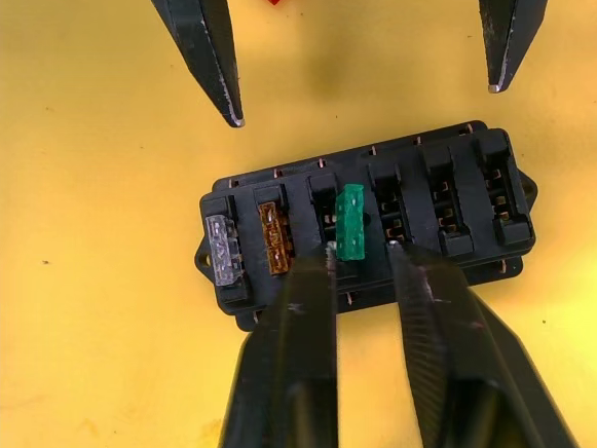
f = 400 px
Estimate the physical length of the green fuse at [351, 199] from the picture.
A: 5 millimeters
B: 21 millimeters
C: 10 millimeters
B
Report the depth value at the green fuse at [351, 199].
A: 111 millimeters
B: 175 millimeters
A
